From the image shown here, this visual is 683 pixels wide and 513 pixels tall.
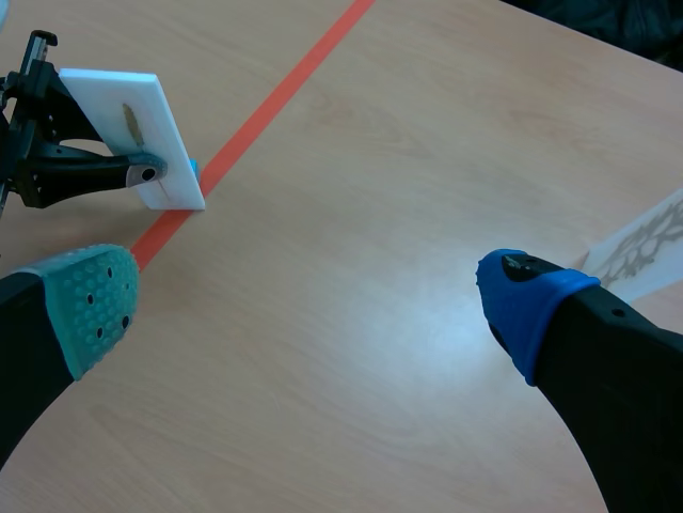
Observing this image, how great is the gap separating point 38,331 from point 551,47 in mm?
599

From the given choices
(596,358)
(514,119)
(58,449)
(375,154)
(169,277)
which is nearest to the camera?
(596,358)

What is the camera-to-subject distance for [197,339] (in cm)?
31.3

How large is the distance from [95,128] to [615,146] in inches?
19.27

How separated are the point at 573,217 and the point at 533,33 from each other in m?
0.27

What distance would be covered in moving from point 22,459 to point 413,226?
33.1 centimetres

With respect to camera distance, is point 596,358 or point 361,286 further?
point 361,286

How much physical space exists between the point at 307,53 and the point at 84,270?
43.6 cm

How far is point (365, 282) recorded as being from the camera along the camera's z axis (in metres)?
0.35

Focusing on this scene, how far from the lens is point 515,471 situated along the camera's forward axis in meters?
0.29

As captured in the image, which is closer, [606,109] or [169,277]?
[169,277]

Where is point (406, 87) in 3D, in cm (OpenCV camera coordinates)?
(6.3, -18.3, 45.6)

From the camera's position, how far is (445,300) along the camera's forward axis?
0.35m

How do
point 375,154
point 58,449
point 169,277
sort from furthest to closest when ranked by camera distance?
point 375,154 → point 169,277 → point 58,449

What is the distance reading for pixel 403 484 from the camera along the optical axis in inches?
11.19

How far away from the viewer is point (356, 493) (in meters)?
0.28

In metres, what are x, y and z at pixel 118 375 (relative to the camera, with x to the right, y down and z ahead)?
(-0.164, 0.087, 0.296)

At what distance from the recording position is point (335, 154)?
1.326 feet

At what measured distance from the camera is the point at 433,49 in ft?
1.60

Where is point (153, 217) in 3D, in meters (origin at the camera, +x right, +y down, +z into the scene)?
(-0.166, -0.032, 0.354)

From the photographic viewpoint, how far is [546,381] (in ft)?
0.29

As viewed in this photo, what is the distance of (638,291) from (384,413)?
185mm

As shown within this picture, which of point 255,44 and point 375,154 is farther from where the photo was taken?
point 255,44
